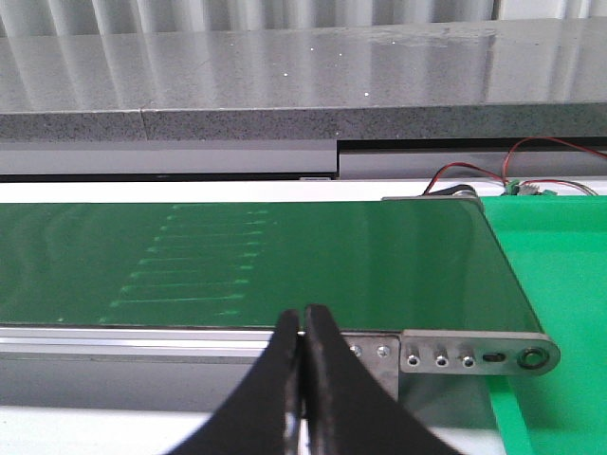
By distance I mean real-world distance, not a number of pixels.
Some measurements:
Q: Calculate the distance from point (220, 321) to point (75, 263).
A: About 126 mm
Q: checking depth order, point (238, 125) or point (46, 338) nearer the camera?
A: Point (46, 338)
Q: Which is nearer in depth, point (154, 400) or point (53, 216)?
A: Point (154, 400)
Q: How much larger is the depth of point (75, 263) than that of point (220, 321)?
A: About 57 mm
